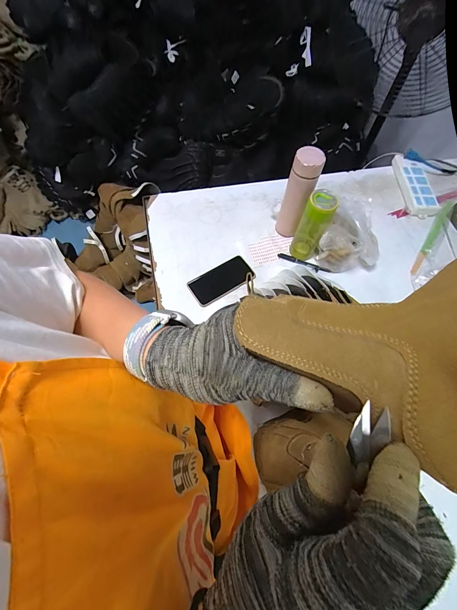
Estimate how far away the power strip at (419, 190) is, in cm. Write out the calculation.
Opposite edges: (400, 154), (425, 217)
Real span ≈ 20.7 cm
Span in pixels = √((425 - 400)² + (217 - 154)²) = 68 px
Focal length ≈ 290 px
Distance from the camera = focal length · real span / span in pixels = 290 · 20.7 / 68 = 88.3 cm
